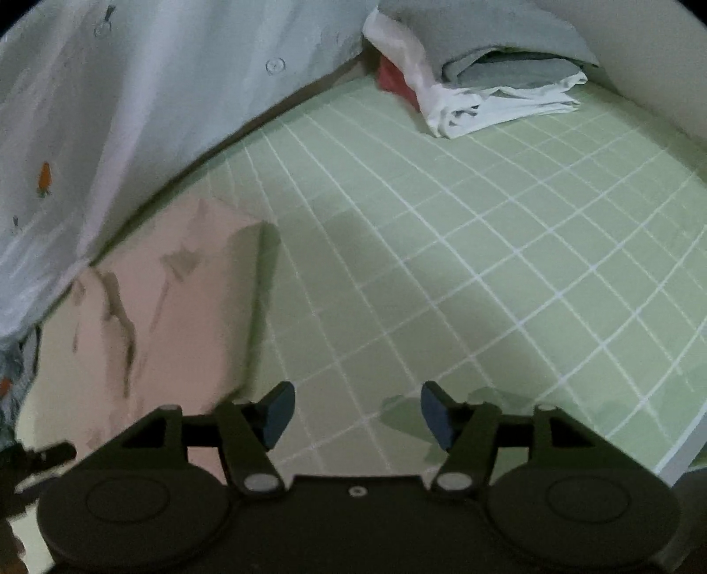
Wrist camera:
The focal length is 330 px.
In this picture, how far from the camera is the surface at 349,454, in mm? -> 181 mm
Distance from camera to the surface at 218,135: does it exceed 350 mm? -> Yes
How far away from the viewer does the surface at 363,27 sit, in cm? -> 40.1 cm
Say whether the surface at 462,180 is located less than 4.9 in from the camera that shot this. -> No
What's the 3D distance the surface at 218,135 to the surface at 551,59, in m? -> 0.485 m
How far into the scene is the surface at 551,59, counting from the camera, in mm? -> 244 mm
